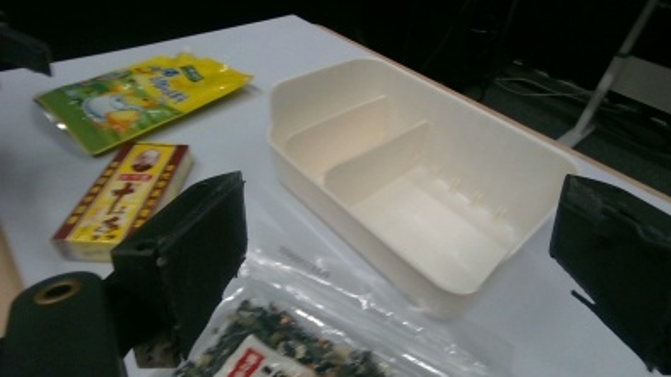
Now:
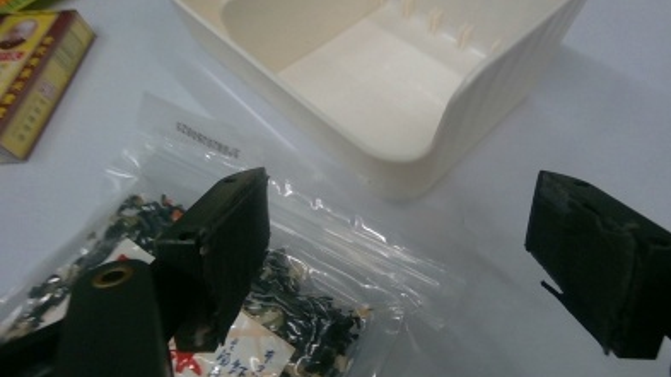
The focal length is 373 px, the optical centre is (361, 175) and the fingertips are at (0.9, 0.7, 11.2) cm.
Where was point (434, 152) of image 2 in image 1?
[480, 289]
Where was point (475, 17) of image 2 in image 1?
[486, 188]
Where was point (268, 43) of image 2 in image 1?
[347, 191]
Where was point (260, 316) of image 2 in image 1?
out of view
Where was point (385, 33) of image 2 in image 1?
[418, 189]
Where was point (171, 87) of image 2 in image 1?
[262, 213]
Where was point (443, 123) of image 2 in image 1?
[492, 272]
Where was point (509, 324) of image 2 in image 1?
out of view
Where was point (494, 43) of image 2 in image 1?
[498, 208]
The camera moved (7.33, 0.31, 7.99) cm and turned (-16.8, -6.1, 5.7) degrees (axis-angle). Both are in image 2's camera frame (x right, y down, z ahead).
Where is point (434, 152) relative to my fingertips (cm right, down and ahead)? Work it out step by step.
Match in image 1: (480, 289)
Lens distortion: small
Corrected for the turn = (480, 289) rotated by (16.8, 6.1, -5.7) degrees = (525, 164)
Disparity in x = 525 − 434 = 91 px
Pixels from centre = 525 − 361 = 164 px
Depth = (focal length × move right − pixels from centre × move ahead) / disparity = (373 × 7.33 − 164 × 7.99) / 91 = (2734.09 − 1310.36) / 91 = 1423.73 / 91 = 15.6 cm
Right of the camera = (x − centre x) × depth / focal length = (434 − 361) × 15.6 / 373 = 3.1 cm
Down from the camera = (y − centre y) × depth / focal length = (152 − 175) × 15.6 / 373 = -1.0 cm
Offset = (right, down, depth) − fingertips = (3.1, -1.0, 15.6) − (0.9, 0.7, 11.2) = (2.2, -1.7, 4.4) cm
Would closing now pinch that exact spot? no
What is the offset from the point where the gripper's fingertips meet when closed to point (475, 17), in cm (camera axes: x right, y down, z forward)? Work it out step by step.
Match in image 1: (486, 188)
Lens distortion: small
Corrected for the turn = (486, 188) rotated by (16.8, 6.1, -5.7) degrees = (533, 59)
Disparity in x = 533 − 475 = 58 px
Pixels from centre = 533 − 361 = 172 px
Depth = (focal length × move right − pixels from centre × move ahead) / disparity = (373 × 7.33 − 172 × 7.99) / 58 = (2734.09 − 1374.28) / 58 = 1359.81 / 58 = 23.4 cm
Right of the camera = (x − centre x) × depth / focal length = (475 − 361) × 23.4 / 373 = 7.2 cm
Down from the camera = (y − centre y) × depth / focal length = (17 − 175) × 23.4 / 373 = -9.9 cm
Offset = (right, down, depth) − fingertips = (7.2, -9.9, 23.4) − (0.9, 0.7, 11.2) = (6.3, -10.6, 12.2) cm
Would closing now pinch that exact spot? no
